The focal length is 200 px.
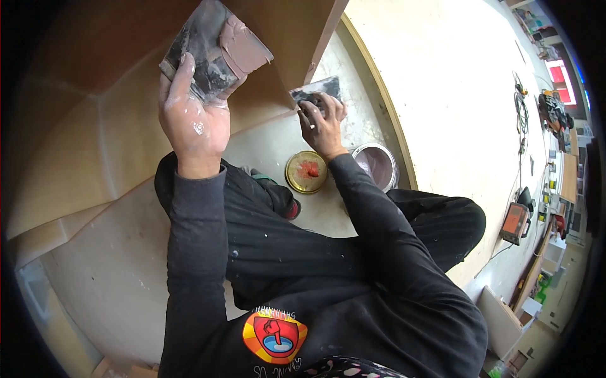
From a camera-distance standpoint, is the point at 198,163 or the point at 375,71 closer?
the point at 198,163

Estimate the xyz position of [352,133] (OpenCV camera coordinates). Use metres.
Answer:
(0.193, -0.209, 0.712)

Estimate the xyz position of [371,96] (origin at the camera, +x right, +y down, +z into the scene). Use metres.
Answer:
(0.292, -0.382, 0.712)

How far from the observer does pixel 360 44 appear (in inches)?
23.91

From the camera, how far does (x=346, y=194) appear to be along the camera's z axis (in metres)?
0.424

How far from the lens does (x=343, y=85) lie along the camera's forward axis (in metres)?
0.681

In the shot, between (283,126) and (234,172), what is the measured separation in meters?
0.372

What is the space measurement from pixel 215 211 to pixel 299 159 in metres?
0.486

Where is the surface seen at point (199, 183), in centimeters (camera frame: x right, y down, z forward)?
(-11.7, -0.5, 20.1)

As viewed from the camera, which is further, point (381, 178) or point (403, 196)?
point (381, 178)

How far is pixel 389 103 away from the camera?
64.9 centimetres

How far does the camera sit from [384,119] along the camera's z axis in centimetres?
70.8

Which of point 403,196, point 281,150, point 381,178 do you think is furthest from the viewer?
point 281,150

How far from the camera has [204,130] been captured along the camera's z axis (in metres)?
0.170

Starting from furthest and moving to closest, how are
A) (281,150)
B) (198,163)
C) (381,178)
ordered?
(281,150)
(381,178)
(198,163)

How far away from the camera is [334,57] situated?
656 mm

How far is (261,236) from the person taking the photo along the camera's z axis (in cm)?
34.4

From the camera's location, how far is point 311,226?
0.726m

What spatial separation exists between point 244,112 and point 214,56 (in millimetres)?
492

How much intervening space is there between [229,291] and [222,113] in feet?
1.380

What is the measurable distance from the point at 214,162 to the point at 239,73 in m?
0.105

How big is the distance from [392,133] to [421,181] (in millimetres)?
229
